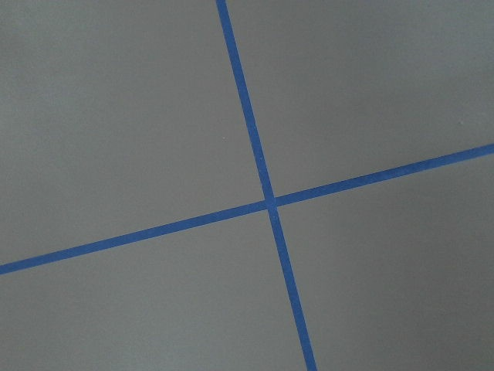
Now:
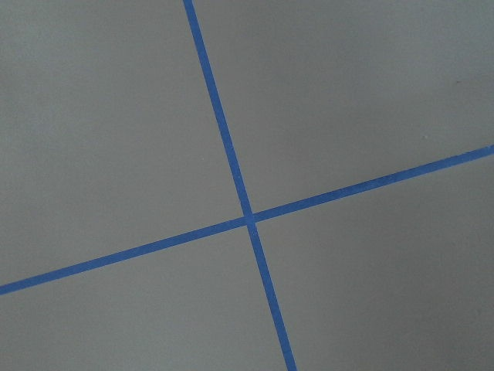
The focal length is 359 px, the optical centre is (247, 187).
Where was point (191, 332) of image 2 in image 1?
[205, 318]
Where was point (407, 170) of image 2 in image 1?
[439, 157]
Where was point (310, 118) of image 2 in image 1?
[340, 98]
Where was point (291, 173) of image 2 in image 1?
[317, 156]
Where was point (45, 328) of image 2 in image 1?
[52, 309]
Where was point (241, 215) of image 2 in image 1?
[262, 198]
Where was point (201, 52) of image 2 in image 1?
[225, 23]
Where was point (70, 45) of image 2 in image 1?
[84, 9]
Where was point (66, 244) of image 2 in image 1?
[76, 223]
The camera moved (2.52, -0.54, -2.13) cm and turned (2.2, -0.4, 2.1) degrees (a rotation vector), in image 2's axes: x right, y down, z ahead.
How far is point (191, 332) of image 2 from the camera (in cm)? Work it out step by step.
Match in image 1: (205, 318)
Lens distortion: small
Without the rotation = (205, 318) rotated by (-2.2, 0.4, -2.1) degrees = (212, 335)
Parallax in x = 212 - 191 = 21 px
Pixels from centre = 212 - 247 = -35 px
Depth = (focal length · move right - pixels from centre · move ahead) / parallax = (359 · 2.52 - (-35) · (-2.13)) / 21 = (904.68 - 74.55) / 21 = 830.13 / 21 = 39.5 cm
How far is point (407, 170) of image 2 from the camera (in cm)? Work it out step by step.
Match in image 1: (439, 157)
Lens distortion: small
Without the rotation = (439, 157) rotated by (-2.2, 0.4, -2.1) degrees = (441, 164)
Parallax in x = 441 - 407 = 34 px
Pixels from centre = 441 - 247 = 194 px
Depth = (focal length · move right - pixels from centre · move ahead) / parallax = (359 · 2.52 - 194 · (-2.13)) / 34 = (904.68 - (-413.22)) / 34 = 1317.9 / 34 = 38.8 cm
